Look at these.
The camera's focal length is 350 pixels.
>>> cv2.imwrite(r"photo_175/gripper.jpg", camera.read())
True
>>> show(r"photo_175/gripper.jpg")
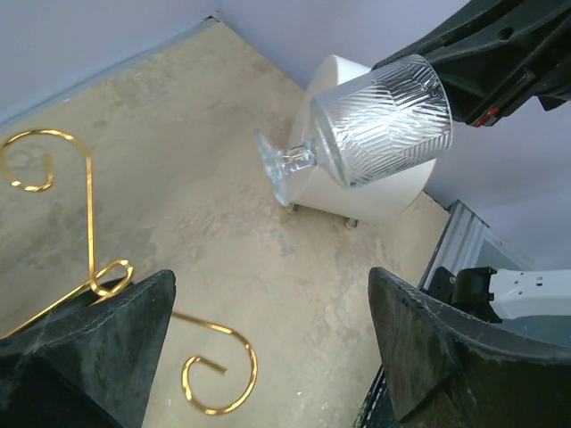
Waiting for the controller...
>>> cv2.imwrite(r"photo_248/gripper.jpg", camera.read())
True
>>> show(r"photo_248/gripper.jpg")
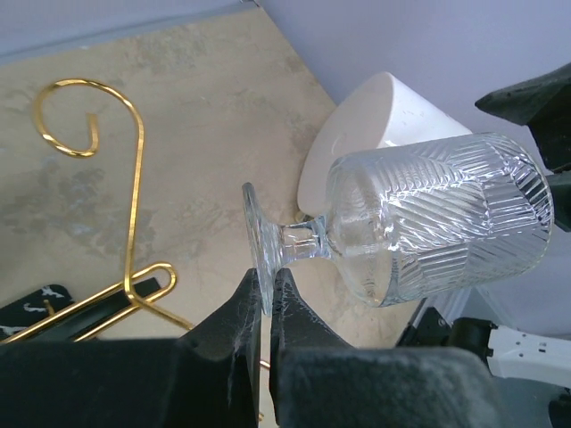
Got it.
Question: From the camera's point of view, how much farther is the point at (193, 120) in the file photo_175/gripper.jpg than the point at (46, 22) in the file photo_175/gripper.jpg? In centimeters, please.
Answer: roughly 15.9 cm

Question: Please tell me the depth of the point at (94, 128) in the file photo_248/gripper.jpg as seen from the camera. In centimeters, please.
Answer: roughly 47.2 cm

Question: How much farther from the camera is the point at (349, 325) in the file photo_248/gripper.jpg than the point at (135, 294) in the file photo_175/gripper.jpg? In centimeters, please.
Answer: 48.5 cm

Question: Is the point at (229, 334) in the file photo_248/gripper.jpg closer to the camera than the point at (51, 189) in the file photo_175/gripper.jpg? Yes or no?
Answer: yes

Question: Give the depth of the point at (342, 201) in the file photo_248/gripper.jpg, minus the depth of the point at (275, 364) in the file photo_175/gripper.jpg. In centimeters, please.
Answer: -38.6 cm

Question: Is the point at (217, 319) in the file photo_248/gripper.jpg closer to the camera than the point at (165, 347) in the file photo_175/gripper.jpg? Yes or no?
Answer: yes

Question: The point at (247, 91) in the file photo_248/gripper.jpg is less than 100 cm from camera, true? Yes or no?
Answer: yes

